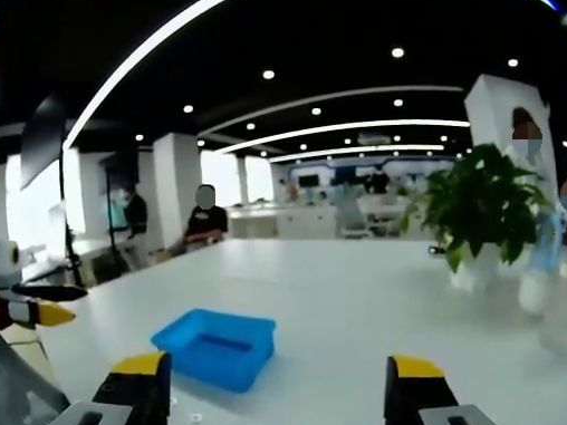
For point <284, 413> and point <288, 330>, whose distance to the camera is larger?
point <288, 330>

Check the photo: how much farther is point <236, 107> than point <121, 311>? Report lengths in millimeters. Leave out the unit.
3179

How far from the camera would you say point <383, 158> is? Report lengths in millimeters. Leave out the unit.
4816

